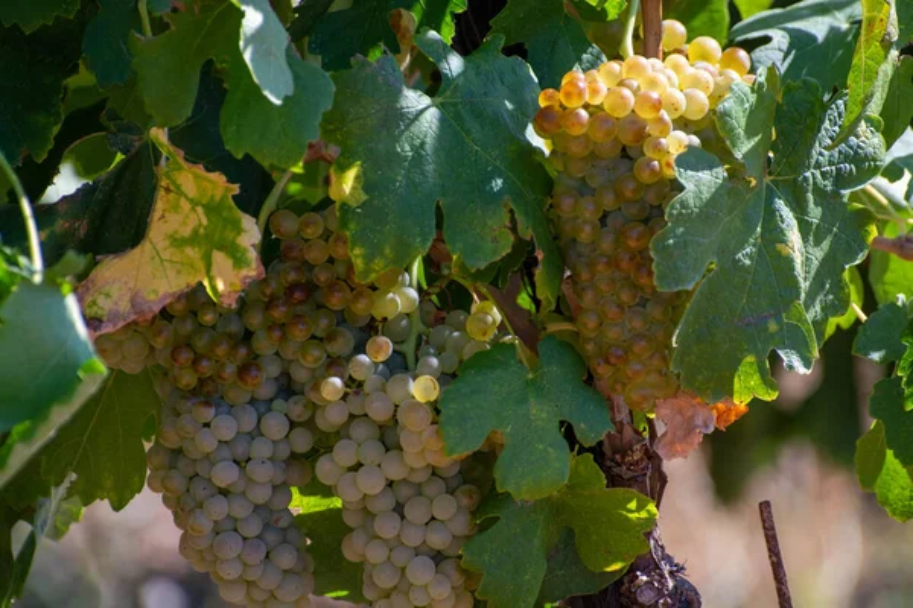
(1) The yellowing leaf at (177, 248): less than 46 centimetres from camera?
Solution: no
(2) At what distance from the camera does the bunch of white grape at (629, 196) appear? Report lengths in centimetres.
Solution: 89.6 centimetres
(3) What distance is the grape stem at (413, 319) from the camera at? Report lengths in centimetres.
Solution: 93.1 centimetres
